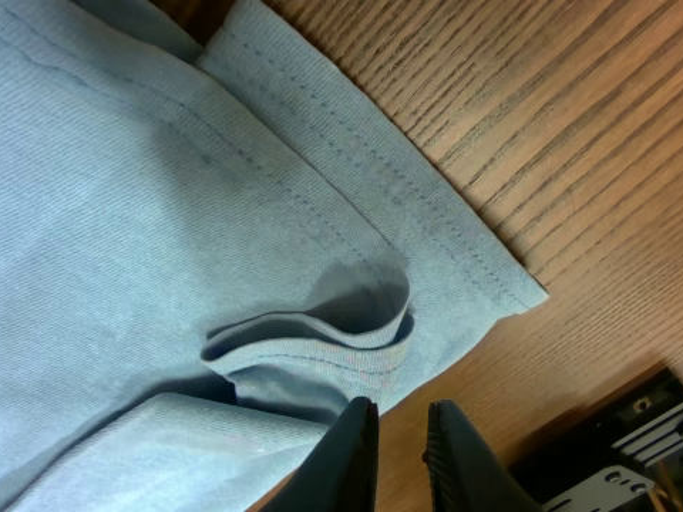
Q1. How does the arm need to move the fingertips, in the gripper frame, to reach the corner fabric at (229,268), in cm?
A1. left 5.0 centimetres, up 1.2 centimetres, forward 4.8 centimetres

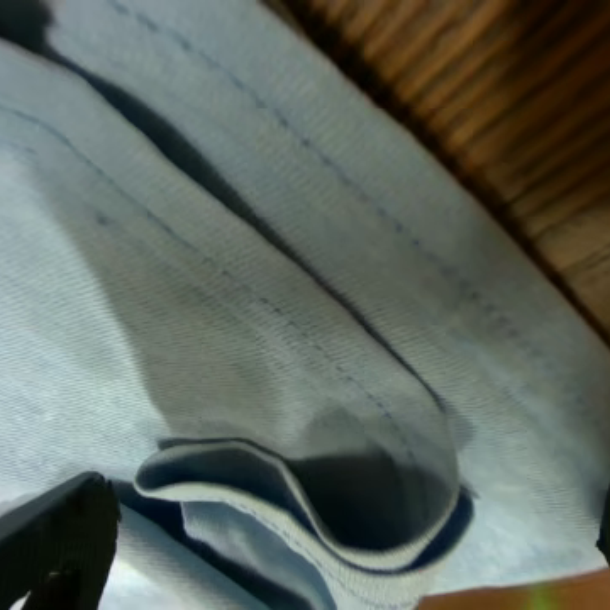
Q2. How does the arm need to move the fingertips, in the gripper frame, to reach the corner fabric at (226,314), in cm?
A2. left 2.0 centimetres, up 3.4 centimetres, forward 0.5 centimetres

